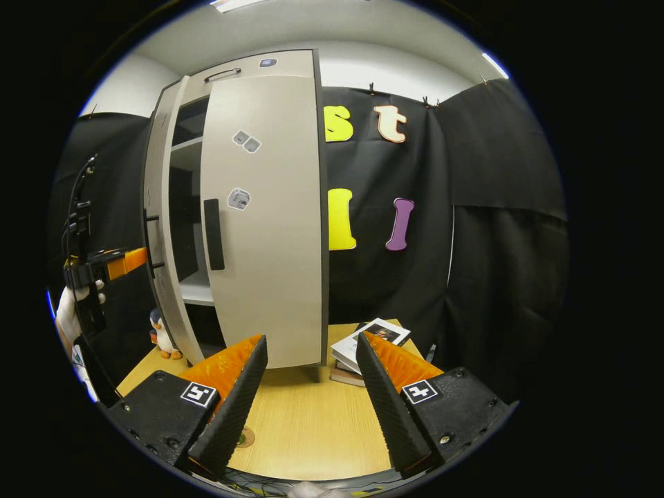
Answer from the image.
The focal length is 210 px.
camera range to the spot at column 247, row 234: 0.394 meters
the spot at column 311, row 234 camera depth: 0.422 meters
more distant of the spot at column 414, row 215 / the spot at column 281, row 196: The spot at column 414, row 215
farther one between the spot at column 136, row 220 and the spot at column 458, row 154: The spot at column 458, row 154
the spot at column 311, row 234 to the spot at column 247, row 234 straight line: 0.130 meters
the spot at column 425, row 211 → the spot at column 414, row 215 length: 0.078 meters
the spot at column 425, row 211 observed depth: 1.055 meters
